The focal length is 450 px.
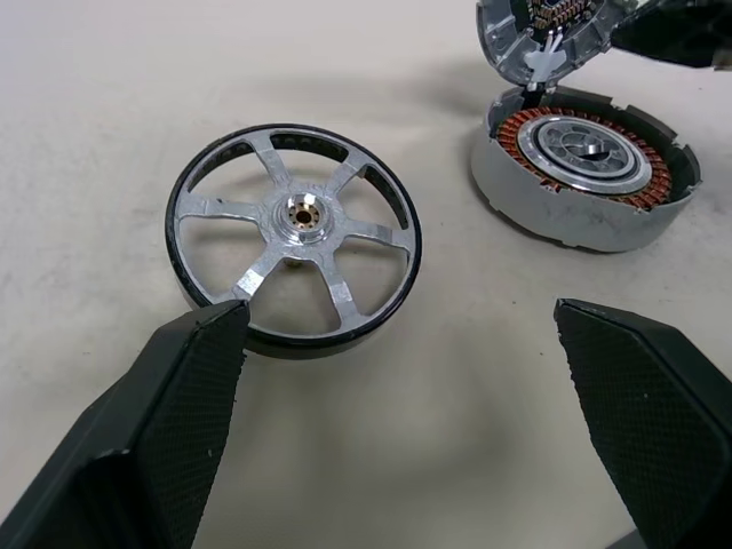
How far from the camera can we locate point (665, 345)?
0.071 meters

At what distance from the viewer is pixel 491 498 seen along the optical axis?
114mm

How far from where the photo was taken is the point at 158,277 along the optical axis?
152 millimetres

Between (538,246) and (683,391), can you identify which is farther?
(538,246)

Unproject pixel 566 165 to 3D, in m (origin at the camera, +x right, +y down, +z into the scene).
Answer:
(0.082, -0.046, 0.182)

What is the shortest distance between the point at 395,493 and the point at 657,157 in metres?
0.182

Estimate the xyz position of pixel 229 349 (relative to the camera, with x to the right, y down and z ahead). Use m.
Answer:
(-0.027, 0.014, 0.089)

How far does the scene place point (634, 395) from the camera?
0.074 m

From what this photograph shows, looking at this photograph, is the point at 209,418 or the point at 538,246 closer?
the point at 209,418

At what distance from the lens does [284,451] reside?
11.7 centimetres

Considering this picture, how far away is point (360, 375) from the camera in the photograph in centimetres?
13.5

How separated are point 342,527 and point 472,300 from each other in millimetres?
86

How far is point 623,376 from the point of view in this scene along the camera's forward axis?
77 mm

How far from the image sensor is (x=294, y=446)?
0.118 meters

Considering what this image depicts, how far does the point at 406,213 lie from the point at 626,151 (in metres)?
0.113

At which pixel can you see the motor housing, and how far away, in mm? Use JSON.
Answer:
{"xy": [586, 174], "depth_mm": 180}

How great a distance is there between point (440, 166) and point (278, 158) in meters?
0.088
